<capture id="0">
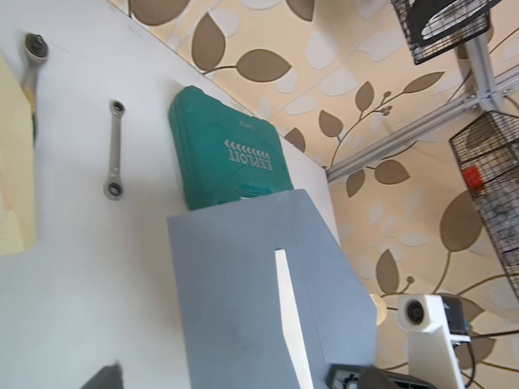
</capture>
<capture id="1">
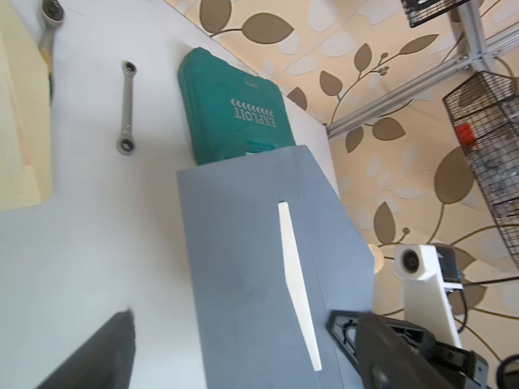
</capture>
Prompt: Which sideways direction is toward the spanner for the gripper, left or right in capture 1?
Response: Left

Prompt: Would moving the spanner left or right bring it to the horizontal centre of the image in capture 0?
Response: Right

